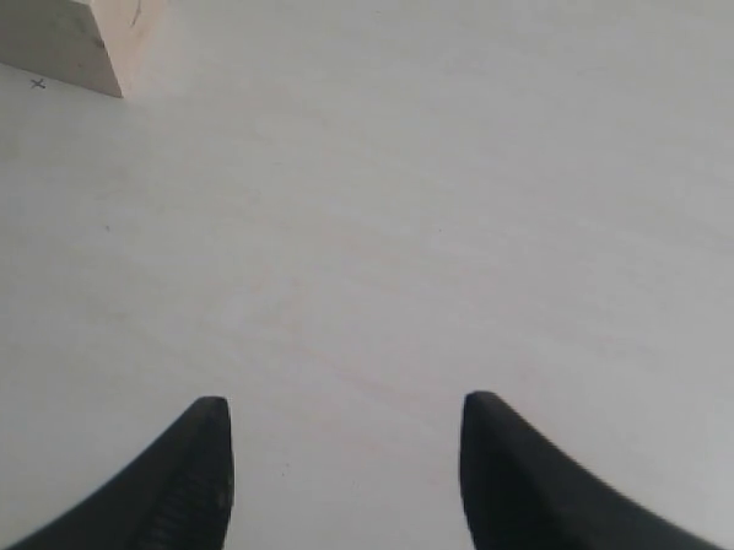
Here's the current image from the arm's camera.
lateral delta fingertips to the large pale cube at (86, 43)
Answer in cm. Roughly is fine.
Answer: 14 cm to the left
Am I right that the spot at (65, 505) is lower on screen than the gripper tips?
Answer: yes
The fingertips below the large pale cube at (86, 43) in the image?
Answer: yes
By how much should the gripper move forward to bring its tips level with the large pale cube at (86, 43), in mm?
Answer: 254 mm
